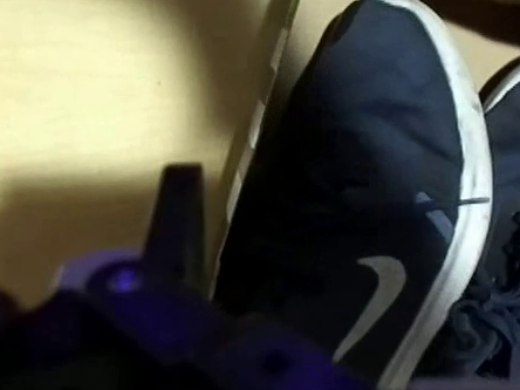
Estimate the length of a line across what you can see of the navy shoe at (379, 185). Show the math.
Physical size ≈ 13.2 cm
Opposite edges: (272, 131), (484, 238)
Size in pixels = sqrt((484 - 272)^2 + (238 - 131)^2) = 237 px
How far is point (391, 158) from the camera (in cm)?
44.6
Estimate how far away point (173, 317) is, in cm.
10.7
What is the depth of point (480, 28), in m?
0.513
